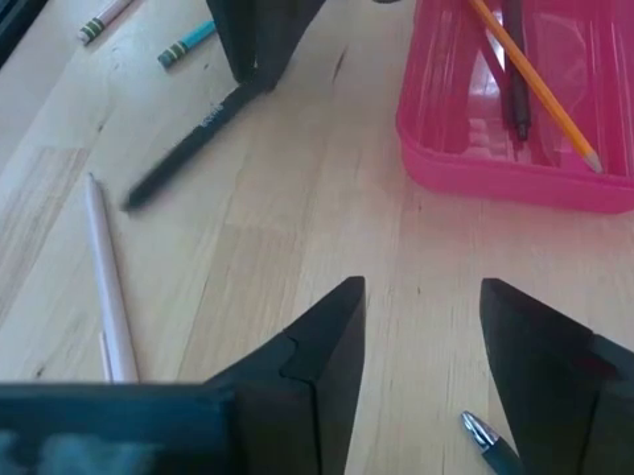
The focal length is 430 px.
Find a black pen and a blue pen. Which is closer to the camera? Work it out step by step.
Black pen: at (178, 157), depth ≈ 24.6 cm
Blue pen: at (176, 52), depth ≈ 28.0 cm
Comparison: 24.6 < 28.0
Closer: black pen
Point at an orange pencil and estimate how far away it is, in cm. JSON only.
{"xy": [525, 67], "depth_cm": 25.3}
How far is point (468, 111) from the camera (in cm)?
25.7
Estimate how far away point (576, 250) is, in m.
0.215
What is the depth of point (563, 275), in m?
0.210
